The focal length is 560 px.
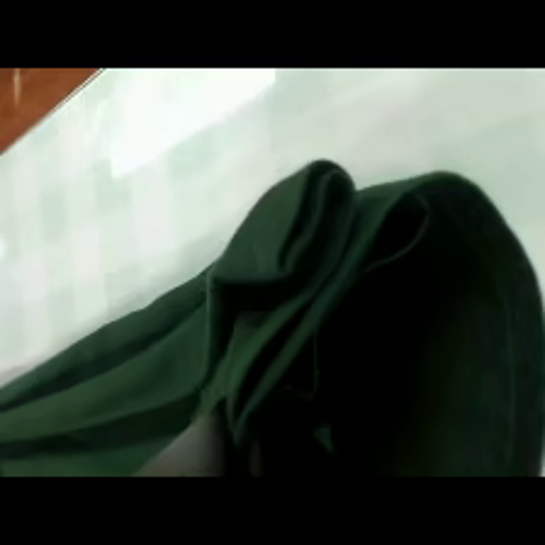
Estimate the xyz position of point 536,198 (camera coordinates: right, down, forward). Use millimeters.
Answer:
(103, -36, 193)

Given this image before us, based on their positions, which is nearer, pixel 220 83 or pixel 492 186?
pixel 492 186

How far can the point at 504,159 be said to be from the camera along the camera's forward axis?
20.0 centimetres

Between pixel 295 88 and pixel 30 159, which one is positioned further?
pixel 30 159

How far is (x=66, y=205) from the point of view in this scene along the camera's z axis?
41.0 cm

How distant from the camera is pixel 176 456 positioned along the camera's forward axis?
142 millimetres

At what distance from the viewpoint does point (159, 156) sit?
13.24 inches

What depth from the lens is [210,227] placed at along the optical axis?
30.7 cm

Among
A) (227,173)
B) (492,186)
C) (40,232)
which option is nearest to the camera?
(492,186)

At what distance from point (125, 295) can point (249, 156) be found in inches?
5.07

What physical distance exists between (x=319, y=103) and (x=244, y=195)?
0.060 m

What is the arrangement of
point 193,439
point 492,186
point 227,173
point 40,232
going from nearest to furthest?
point 193,439, point 492,186, point 227,173, point 40,232

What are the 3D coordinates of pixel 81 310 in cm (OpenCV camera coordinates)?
(-11.0, 0.5, 39.6)

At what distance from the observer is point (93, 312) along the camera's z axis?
38.6cm

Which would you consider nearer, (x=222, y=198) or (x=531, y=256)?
(x=531, y=256)

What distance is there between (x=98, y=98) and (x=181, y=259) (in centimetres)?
14.3

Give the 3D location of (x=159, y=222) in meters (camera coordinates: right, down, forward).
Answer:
(-0.047, -0.049, 0.337)

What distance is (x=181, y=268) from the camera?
324mm

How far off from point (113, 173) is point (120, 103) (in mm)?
45

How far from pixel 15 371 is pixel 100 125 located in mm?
215

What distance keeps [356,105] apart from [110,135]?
19.0 centimetres

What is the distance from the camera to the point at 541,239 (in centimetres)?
19.3

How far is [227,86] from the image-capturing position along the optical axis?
0.972 feet
